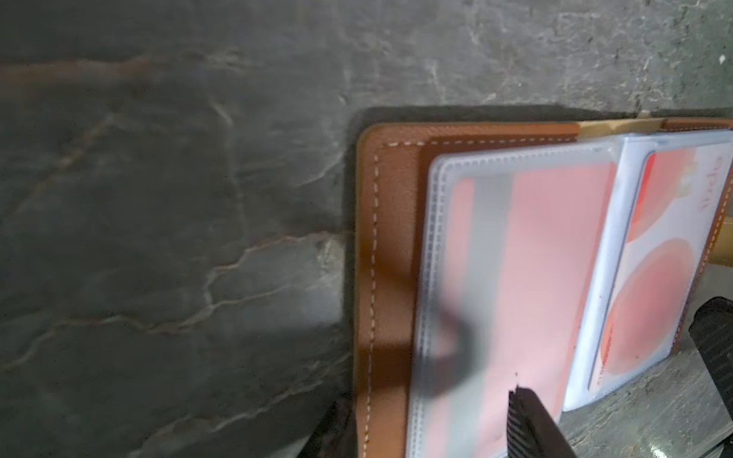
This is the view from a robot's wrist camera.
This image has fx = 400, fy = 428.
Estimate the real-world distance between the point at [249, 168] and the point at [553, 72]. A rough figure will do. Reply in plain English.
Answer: My estimate is 7 cm.
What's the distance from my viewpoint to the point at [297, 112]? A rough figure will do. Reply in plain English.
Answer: Roughly 7 cm.
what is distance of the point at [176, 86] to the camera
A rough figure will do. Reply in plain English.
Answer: The camera is 7 cm from the point at [176, 86].
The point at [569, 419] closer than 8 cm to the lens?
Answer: no
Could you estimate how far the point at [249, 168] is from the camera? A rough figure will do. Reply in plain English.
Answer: Depth: 7 cm.
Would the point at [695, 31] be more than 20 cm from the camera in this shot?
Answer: no
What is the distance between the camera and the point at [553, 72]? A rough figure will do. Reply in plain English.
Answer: It's 9 cm away.
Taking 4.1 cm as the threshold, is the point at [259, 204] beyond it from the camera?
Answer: yes
